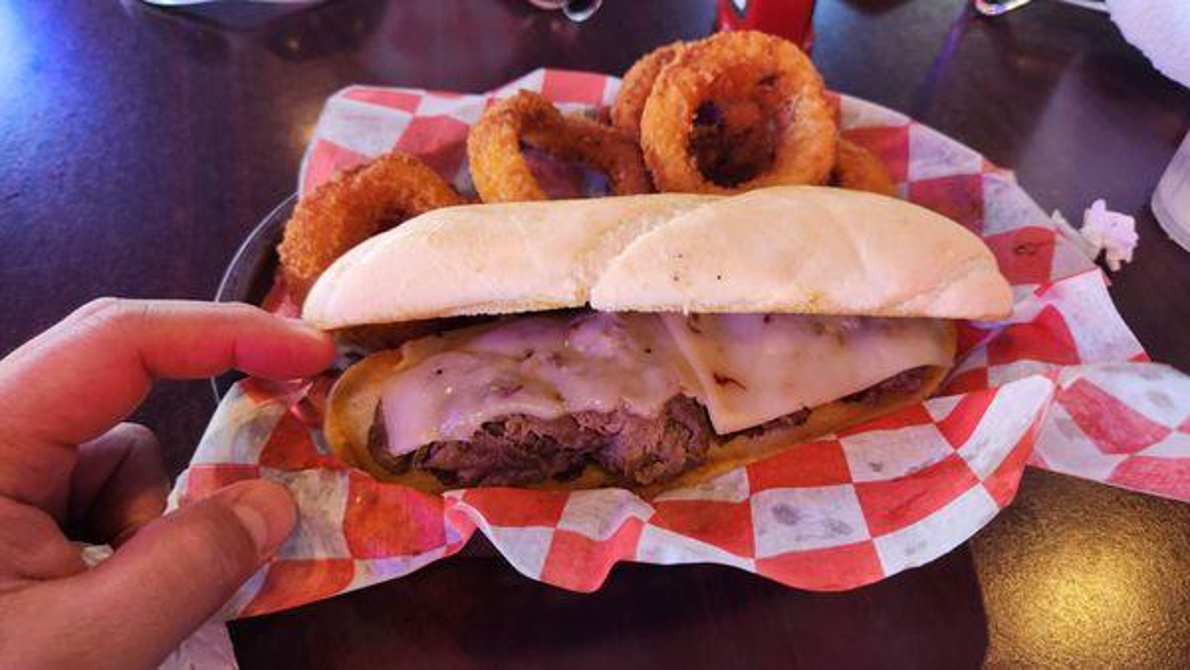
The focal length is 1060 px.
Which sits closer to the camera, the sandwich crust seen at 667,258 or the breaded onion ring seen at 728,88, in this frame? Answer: The sandwich crust
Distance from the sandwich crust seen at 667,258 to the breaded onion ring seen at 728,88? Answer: Approx. 12.0 cm
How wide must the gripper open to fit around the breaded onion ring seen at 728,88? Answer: Approx. 6.6 cm
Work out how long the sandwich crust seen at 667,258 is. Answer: Approx. 18.7 cm
